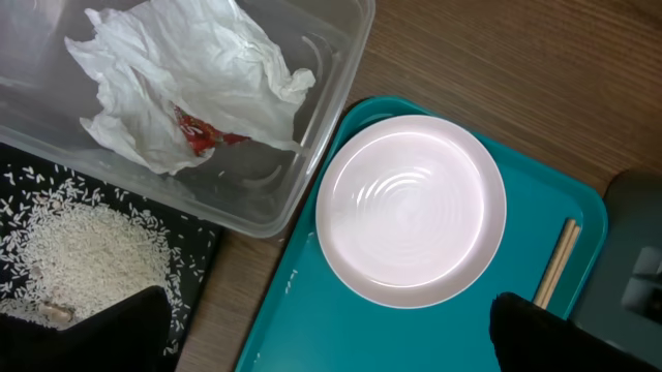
how to center the jaws on the teal tray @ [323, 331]? left or right, up or down, how much
Give it in metres. Count left and down as positive. 0.010, 0.212
What is the distance between the camera and the teal tray, in metres? 0.344
